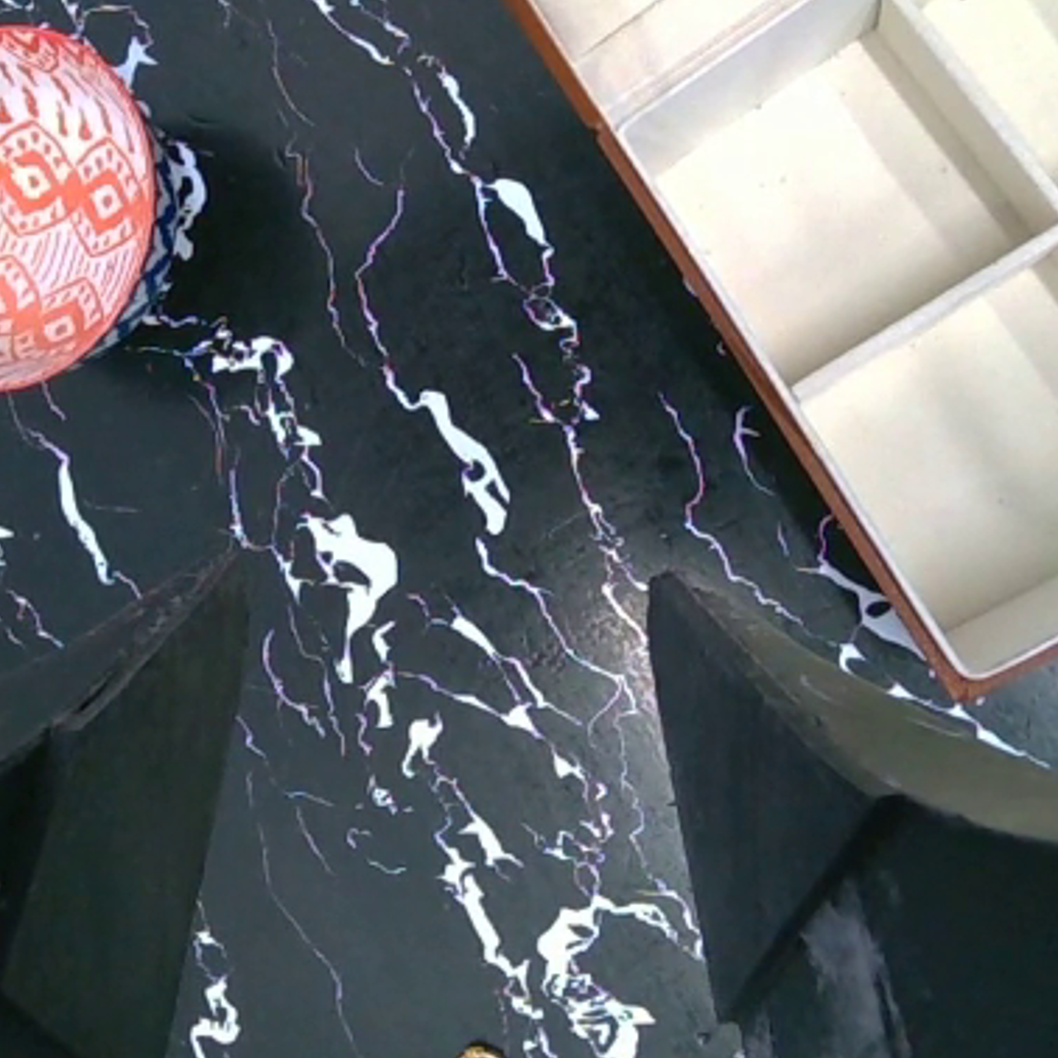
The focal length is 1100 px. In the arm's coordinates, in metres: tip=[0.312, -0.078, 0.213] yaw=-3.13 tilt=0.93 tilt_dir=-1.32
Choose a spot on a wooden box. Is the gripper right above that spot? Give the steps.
Wooden box: at (936, 96)
Going straight down, the gripper lands at: (641, 515)
Gap right in the picture ≈ 0.083 m
Gap up in the picture ≈ 0.119 m
Picture right, in the arm's axes = (cos(yaw), sin(yaw)) = (cos(-3.13), sin(-3.13)) = (-1.000, -0.012)
Picture up, in the arm's axes = (-sin(yaw), cos(yaw)) = (0.012, -1.000)
Move = gap right * picture right + gap up * picture up = 0.083 * (-1.000, -0.012) + 0.119 * (0.012, -1.000) = (-0.082, -0.120) m
Target = tip + move = (0.312, -0.078) + (-0.082, -0.120) = (0.230, -0.198) m
Distance to move = sqrt((-0.082)^2 + (-0.120)^2) = 0.145 m
Lined up (within 0.02 m)? 0.145 >= 0.02, so no
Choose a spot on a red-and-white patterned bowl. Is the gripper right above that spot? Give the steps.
Red-and-white patterned bowl: at (9, 200)
Going straight down, the gripper lands at: (641, 515)
Gap right in the picture ≈ -0.227 m
Gap up in the picture ≈ 0.109 m
Picture right, in the arm's axes = (cos(yaw), sin(yaw)) = (cos(-3.13), sin(-3.13)) = (-1.000, -0.012)
Picture up, in the arm's axes = (-sin(yaw), cos(yaw)) = (0.012, -1.000)
Move = gap right * picture right + gap up * picture up = -0.227 * (-1.000, -0.012) + 0.109 * (0.012, -1.000) = (0.228, -0.106) m
Target = tip + move = (0.312, -0.078) + (0.228, -0.106) = (0.540, -0.184) m
Distance to move = sqrt(0.228^2 + (-0.106)^2) = 0.251 m
Lined up (within 0.02 m)? 0.251 >= 0.02, so no
